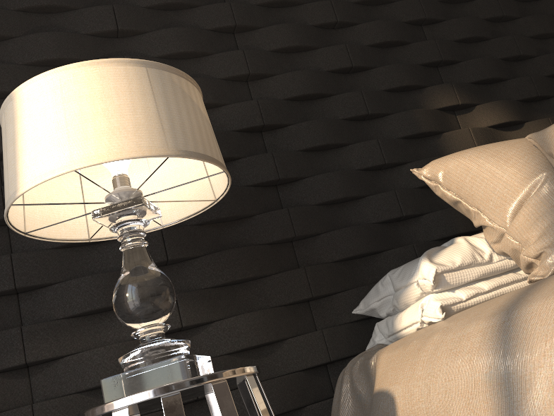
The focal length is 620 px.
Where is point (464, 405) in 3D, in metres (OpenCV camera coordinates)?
(0.34, 0.36, 1.11)

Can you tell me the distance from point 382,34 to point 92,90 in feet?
4.74

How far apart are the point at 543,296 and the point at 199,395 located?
0.76m

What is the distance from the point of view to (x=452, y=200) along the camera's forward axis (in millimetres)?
1672

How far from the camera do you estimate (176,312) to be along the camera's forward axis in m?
1.79

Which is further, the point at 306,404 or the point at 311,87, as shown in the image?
the point at 311,87

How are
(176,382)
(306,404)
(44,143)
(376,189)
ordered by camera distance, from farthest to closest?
1. (376,189)
2. (306,404)
3. (44,143)
4. (176,382)

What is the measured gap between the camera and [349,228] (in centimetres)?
202

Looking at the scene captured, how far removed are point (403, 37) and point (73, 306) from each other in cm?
155

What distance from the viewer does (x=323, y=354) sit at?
1.85 metres

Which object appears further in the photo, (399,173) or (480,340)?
(399,173)

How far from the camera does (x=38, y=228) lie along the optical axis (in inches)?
57.1

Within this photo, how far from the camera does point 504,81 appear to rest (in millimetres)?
2480

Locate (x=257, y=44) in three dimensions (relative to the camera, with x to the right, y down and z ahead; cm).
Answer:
(-7, -58, 223)

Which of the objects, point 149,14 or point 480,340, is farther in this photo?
point 149,14

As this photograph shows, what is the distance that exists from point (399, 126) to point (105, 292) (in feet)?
3.84

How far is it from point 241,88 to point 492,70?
1042 millimetres

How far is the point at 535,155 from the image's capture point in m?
1.53

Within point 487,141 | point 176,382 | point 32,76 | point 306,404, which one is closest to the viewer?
point 176,382

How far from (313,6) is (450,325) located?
1.47m

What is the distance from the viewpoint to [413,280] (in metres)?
1.61

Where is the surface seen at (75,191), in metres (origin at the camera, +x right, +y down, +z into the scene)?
(-0.49, -0.04, 1.56)

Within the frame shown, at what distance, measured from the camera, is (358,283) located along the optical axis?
6.56 ft
